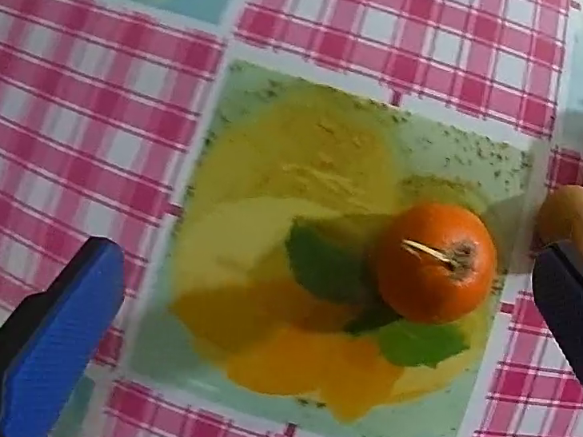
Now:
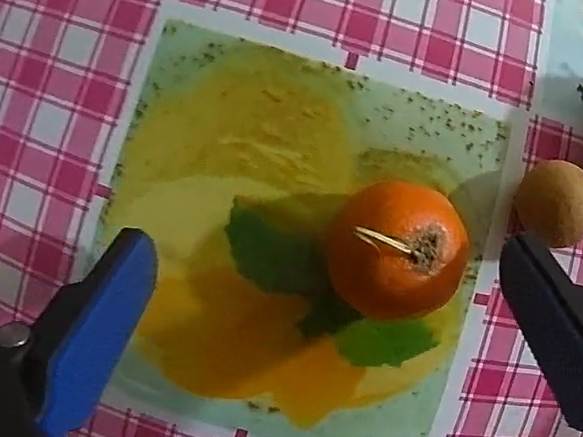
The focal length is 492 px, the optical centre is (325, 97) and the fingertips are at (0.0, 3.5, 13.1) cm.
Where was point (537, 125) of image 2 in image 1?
[557, 155]
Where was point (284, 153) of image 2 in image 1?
[337, 179]
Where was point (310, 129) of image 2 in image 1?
[359, 157]
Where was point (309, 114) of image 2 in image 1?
[358, 145]
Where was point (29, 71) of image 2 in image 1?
[104, 101]
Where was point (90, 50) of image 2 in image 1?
[161, 84]
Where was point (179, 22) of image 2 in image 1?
[243, 62]
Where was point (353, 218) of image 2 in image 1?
[399, 233]
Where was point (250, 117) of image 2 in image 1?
[308, 146]
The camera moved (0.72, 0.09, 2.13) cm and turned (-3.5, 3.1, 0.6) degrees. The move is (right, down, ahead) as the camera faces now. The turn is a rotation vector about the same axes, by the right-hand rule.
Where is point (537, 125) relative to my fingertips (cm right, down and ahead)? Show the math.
Match in image 1: (557, 155)
Lens distortion: too large to triangulate
Estimated depth ≈ 15.0 cm
Right of the camera ≈ 6.9 cm
Down from the camera ≈ 0.9 cm
From the fingertips = (right, down, depth) - fingertips = (6.9, 0.9, 15.0) - (0.0, 3.5, 13.1) = (6.9, -2.6, 1.9) cm
Between the fingers? no
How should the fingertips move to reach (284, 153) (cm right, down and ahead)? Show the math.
Match in image 1: (337, 179)
Lens distortion: small
With the camera's turn undone = (337, 179) rotated by (3.5, -3.1, -0.6) degrees = (311, 148)
Shift in x = 311 - 284 = 27 px
Pixels from centre = 311 - 325 = -14 px
Depth = (focal length · move right - pixels from centre · move ahead) / shift = (492 · 0.72 - (-14) · 2.13) / 27 = (354.24 - (-29.82)) / 27 = 384.06 / 27 = 14.2 cm
Right of the camera = (x - centre x) · depth / focal length = (284 - 325) · 14.2 / 492 = -1.2 cm
Down from the camera = (y - centre y) · depth / focal length = (153 - 97) · 14.2 / 492 = 1.6 cm
From the fingertips = (right, down, depth) - fingertips = (-1.2, 1.6, 14.2) - (0.0, 3.5, 13.1) = (-1.2, -1.9, 1.1) cm
Between the fingers? no
